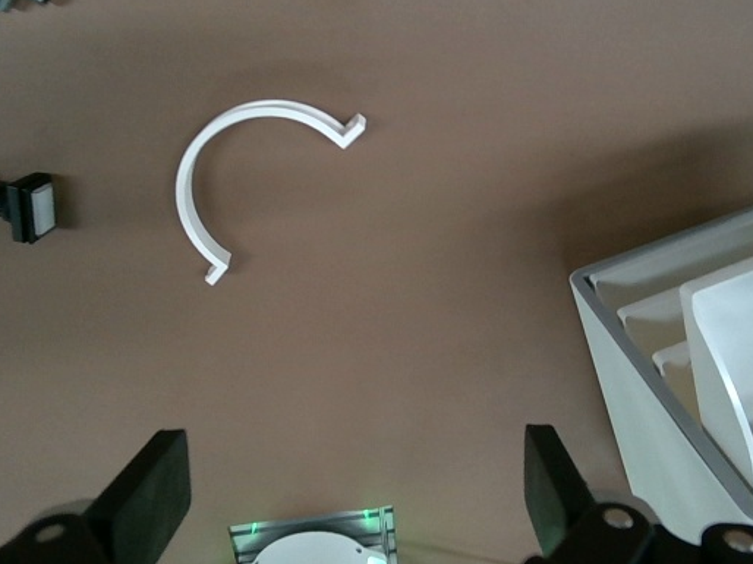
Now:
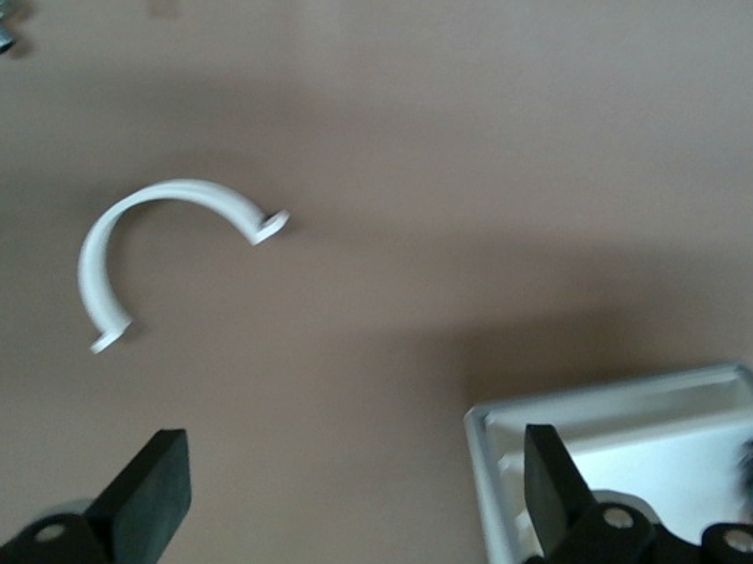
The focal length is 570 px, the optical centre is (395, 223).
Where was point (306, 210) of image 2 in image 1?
[384, 106]
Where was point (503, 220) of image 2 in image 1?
[583, 76]
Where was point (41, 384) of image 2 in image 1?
[163, 326]
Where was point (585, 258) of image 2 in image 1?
[671, 100]
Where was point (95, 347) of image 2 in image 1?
[210, 280]
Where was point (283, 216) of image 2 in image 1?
[362, 116]
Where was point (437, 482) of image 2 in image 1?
[548, 348]
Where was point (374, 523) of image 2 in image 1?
[494, 395]
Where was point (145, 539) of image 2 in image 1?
on the gripper
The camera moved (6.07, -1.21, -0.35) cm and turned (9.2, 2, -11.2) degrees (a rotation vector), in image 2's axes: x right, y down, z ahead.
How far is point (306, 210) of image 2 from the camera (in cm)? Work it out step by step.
In image 1: (384, 106)
Lens distortion: small
Without the rotation = (384, 106) rotated by (-9.2, -2, 11.2) degrees = (378, 197)
Parallax in x = 378 − 306 = 72 px
Pixels from centre = 378 − 395 = -17 px
Depth = (focal length × move right − pixels from centre × move ahead) / parallax = (570 × 6.07 − (-17) × (-0.35)) / 72 = (3459.9 − 5.95) / 72 = 3453.95 / 72 = 48.0 cm
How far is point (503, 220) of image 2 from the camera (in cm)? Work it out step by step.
In image 1: (583, 76)
Lens distortion: small
Without the rotation = (583, 76) rotated by (-9.2, -2, 11.2) degrees = (573, 207)
Parallax in x = 573 − 503 = 70 px
Pixels from centre = 573 − 395 = 178 px
Depth = (focal length × move right − pixels from centre × move ahead) / parallax = (570 × 6.07 − 178 × (-0.35)) / 70 = (3459.9 − (-62.3)) / 70 = 3522.2 / 70 = 50.3 cm
